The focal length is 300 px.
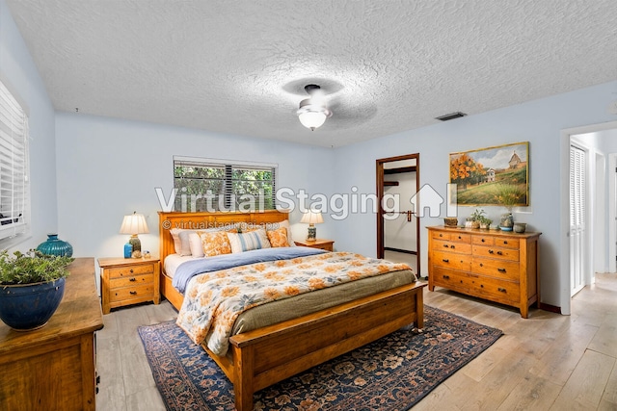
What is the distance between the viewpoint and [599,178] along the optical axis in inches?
188

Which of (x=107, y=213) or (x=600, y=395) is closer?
(x=600, y=395)

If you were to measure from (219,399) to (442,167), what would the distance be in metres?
4.04

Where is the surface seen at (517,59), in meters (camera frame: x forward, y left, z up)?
(2.44, -1.70, 1.20)

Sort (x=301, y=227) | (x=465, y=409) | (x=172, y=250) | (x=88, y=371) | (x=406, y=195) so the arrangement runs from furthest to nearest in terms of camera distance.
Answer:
(x=406, y=195)
(x=301, y=227)
(x=172, y=250)
(x=465, y=409)
(x=88, y=371)

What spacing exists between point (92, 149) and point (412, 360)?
4.35 meters

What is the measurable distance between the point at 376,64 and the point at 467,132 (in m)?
2.31

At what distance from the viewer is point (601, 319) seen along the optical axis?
322cm

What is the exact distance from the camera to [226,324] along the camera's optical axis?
2023 mm

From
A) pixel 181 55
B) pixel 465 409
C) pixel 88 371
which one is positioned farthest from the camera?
pixel 181 55

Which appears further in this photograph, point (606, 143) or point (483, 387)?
point (606, 143)

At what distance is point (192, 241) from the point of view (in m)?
3.87

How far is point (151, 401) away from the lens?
2.01 metres

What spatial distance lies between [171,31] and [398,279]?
282 centimetres

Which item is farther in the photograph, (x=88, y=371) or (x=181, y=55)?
(x=181, y=55)

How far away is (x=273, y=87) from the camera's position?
2953 mm

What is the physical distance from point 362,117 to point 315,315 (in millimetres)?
2764

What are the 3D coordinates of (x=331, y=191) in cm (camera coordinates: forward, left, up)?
(631, -48, 31)

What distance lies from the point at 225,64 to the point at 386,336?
2.89 meters

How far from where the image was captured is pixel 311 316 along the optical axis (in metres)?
2.27

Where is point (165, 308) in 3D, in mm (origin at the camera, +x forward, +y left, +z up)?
(3693, 1773, -1277)

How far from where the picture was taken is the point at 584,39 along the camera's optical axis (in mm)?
2154

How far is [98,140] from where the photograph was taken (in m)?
3.84
